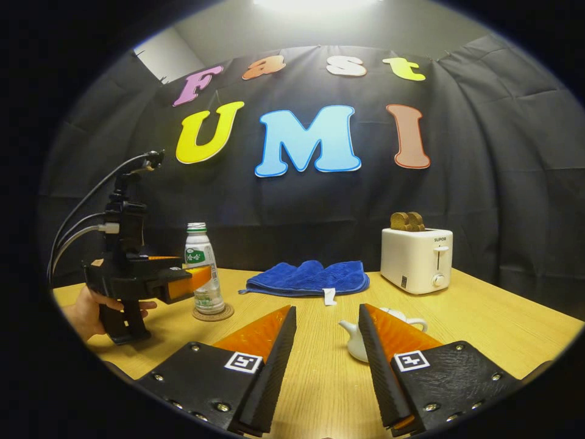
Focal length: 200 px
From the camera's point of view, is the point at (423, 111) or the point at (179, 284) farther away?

the point at (423, 111)

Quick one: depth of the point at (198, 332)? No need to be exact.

26 centimeters

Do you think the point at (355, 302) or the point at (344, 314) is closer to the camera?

the point at (344, 314)

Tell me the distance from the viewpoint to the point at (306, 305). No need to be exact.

39 centimeters

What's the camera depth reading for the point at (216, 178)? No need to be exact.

70 centimeters

